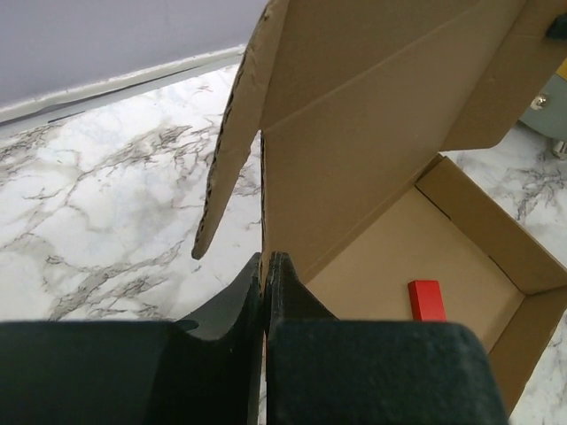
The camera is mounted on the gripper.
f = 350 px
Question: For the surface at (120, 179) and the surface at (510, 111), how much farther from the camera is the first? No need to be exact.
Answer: 2 in

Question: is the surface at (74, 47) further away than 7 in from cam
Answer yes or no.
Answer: yes

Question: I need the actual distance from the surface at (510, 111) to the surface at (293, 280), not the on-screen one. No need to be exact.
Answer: 12 in

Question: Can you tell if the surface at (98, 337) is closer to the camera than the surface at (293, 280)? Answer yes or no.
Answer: yes

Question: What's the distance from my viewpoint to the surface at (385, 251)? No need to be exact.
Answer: 15 in

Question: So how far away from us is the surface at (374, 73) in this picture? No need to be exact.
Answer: 6 in

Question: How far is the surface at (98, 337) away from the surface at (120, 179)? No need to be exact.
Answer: 15 in

